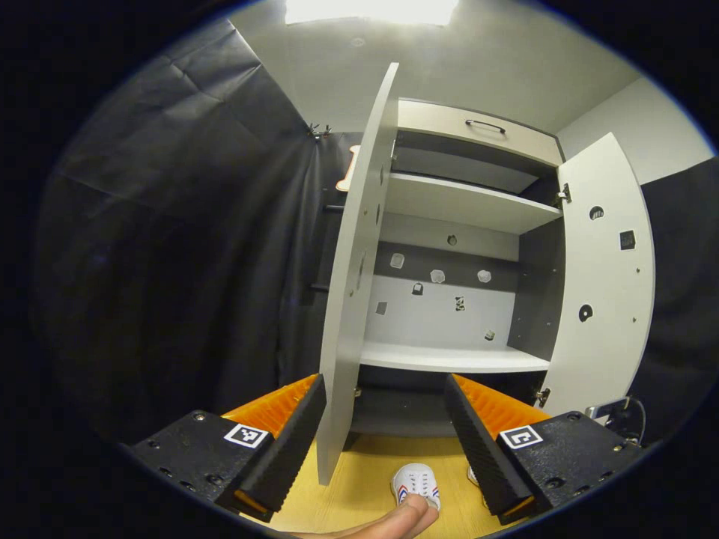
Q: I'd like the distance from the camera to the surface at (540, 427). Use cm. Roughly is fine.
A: 5 cm
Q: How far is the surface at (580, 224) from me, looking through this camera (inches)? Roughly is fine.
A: 14 in
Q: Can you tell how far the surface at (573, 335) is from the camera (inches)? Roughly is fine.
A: 13 in
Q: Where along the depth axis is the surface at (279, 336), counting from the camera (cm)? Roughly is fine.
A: 97 cm
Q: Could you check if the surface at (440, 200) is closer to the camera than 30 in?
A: yes
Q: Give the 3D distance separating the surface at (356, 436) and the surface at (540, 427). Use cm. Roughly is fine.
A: 56 cm
